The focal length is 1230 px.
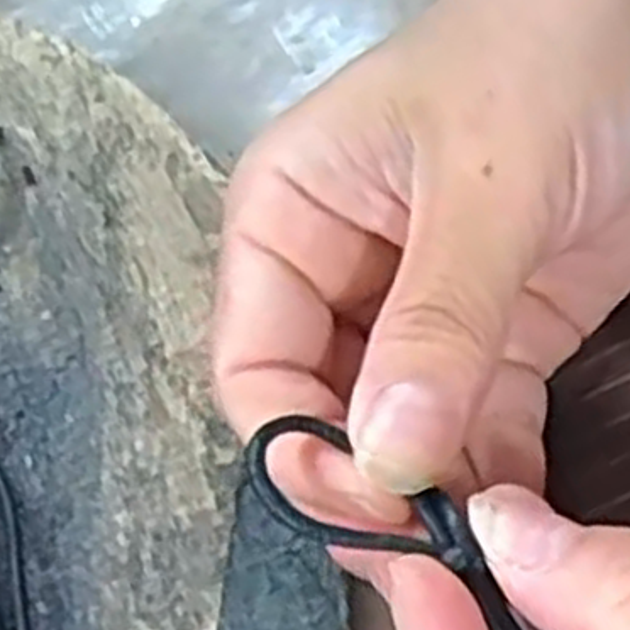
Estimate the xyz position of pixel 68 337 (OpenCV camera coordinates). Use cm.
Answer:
(-6.0, 0.6, 30.2)

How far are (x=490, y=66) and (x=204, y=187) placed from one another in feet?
0.430

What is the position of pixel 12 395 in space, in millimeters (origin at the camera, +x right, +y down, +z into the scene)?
(-72, 19, 296)

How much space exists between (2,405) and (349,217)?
0.399ft

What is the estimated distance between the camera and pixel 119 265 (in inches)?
12.26

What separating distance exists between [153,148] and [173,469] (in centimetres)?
9.1

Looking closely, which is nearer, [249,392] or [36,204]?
[249,392]

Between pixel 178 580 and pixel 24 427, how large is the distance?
54 millimetres

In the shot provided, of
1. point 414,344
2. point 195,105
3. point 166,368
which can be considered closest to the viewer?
point 414,344

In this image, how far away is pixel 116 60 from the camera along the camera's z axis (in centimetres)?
36.4

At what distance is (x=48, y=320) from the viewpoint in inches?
12.01

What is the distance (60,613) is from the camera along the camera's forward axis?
0.269 meters

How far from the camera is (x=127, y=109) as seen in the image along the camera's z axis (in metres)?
0.334

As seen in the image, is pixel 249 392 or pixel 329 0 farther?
pixel 329 0

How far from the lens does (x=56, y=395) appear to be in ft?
0.967

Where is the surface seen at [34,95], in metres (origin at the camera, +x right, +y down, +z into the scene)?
(-0.075, -0.059, 0.339)

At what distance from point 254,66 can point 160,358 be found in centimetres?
10.3

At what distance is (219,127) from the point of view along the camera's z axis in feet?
1.138

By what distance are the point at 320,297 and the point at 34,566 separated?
106mm

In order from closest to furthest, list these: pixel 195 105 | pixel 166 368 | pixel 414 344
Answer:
pixel 414 344 < pixel 166 368 < pixel 195 105

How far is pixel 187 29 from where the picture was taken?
36.6cm

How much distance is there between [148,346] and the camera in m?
0.298

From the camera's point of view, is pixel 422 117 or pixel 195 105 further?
pixel 195 105
